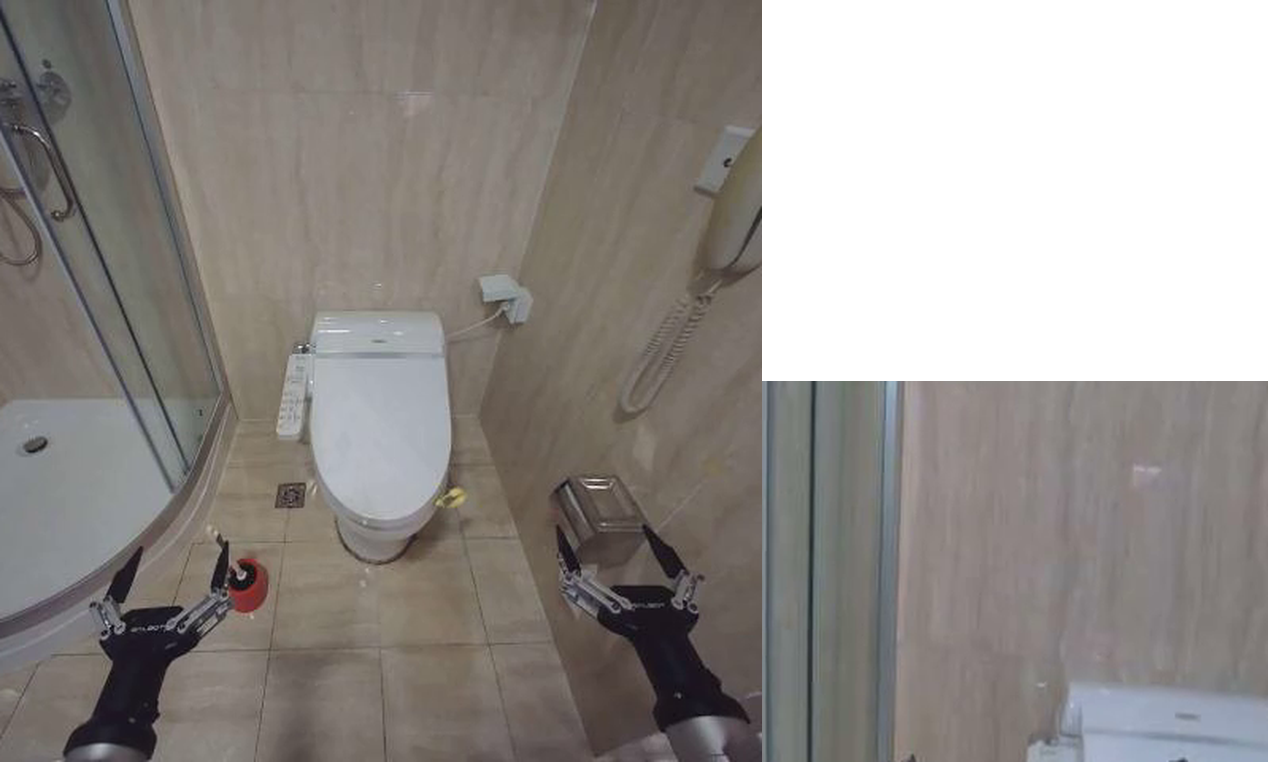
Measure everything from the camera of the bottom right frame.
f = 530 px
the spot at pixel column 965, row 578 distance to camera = 1.176m
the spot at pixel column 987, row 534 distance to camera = 1.167m
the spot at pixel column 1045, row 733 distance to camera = 1.194m
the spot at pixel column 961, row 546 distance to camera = 1.171m
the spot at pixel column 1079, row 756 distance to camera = 0.898m
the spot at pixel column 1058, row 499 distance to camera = 1.155m
